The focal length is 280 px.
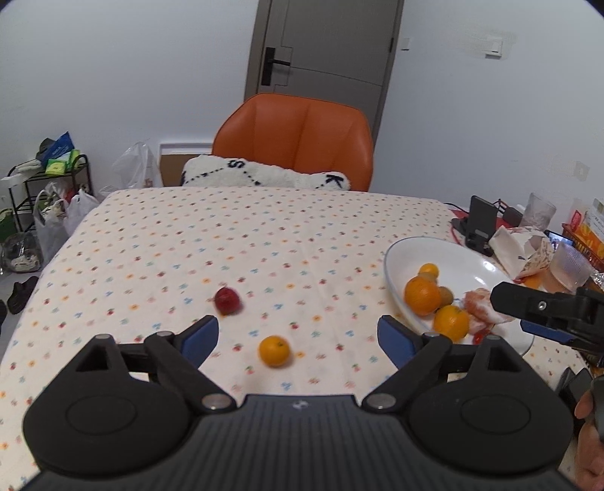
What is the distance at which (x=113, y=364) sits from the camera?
67 mm

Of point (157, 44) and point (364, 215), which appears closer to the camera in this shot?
point (364, 215)

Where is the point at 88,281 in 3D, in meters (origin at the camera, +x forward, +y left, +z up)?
(0.244, 0.233, -0.032)

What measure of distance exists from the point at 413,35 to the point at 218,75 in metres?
1.180

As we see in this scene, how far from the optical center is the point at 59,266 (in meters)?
0.249

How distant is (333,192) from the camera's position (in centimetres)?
53.9

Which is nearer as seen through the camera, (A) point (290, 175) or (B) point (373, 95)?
(A) point (290, 175)

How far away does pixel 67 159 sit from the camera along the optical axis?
3.851 ft

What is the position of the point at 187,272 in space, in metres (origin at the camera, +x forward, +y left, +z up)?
(0.289, 0.123, -0.021)

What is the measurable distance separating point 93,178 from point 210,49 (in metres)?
1.096

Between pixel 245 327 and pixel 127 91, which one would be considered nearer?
pixel 245 327

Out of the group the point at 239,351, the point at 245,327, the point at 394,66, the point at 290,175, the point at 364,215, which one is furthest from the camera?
the point at 394,66

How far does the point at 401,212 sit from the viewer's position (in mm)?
513

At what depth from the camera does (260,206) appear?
44.1 centimetres

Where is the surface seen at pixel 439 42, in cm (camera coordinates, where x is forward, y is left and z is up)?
(102.0, -72.7, 109.2)

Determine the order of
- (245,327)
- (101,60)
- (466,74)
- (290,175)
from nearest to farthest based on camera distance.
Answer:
(245,327) → (290,175) → (466,74) → (101,60)

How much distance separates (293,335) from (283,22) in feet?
5.491

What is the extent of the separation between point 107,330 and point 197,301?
9.5 centimetres

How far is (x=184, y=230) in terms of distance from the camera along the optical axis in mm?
354

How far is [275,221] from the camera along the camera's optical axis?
407 millimetres

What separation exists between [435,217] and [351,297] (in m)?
0.344

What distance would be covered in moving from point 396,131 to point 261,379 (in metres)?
1.675

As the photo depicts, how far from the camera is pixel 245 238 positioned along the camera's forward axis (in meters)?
0.362
